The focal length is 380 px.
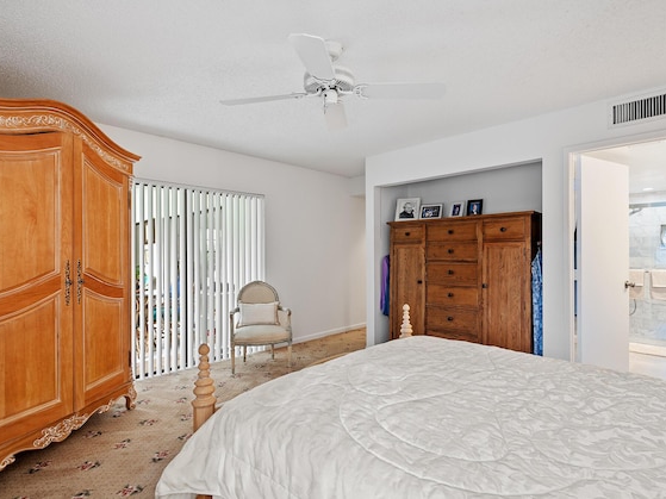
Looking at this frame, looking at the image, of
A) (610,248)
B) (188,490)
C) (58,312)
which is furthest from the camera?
(610,248)

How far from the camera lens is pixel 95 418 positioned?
2950mm

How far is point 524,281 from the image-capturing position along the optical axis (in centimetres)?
360

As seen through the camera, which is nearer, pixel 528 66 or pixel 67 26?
pixel 67 26

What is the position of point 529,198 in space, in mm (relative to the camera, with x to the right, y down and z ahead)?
(2097, -546, 4059)

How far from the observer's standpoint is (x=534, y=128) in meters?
3.53

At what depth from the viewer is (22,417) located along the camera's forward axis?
83.9 inches

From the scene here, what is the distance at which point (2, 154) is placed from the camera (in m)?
2.08

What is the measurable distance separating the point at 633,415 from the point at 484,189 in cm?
339

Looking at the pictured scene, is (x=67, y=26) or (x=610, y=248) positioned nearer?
(x=67, y=26)

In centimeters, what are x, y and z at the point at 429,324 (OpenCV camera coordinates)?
(110, 86, 433)

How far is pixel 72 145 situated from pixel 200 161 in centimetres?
198

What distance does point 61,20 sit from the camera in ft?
6.41

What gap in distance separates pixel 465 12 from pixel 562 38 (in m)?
0.71

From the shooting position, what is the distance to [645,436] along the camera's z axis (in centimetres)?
121

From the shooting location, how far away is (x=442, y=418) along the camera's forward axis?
130 cm

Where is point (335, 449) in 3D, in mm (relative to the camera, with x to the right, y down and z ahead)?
(7, 599, 1135)

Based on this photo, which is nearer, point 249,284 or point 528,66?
point 528,66

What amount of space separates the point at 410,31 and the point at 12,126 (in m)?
2.29

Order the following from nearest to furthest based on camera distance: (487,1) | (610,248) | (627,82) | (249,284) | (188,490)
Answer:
1. (188,490)
2. (487,1)
3. (627,82)
4. (610,248)
5. (249,284)

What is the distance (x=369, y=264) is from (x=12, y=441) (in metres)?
3.72

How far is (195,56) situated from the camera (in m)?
2.34

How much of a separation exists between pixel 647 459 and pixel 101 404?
3.05 meters
